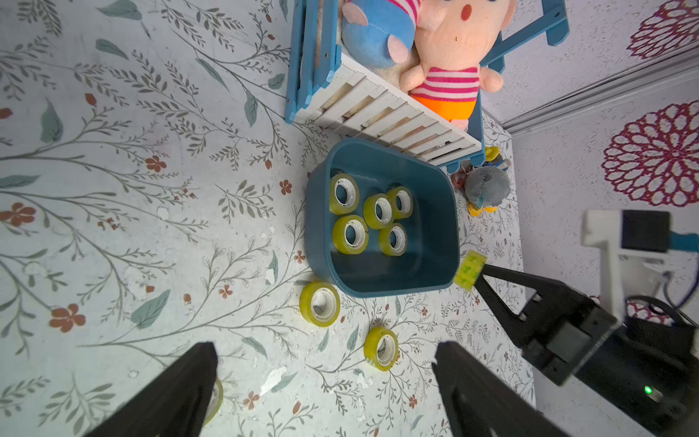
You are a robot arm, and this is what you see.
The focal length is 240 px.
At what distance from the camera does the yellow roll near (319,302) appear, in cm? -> 29.6 centimeters.
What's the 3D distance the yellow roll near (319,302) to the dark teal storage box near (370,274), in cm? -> Best guess: 9.2 centimeters.
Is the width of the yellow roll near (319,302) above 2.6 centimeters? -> yes
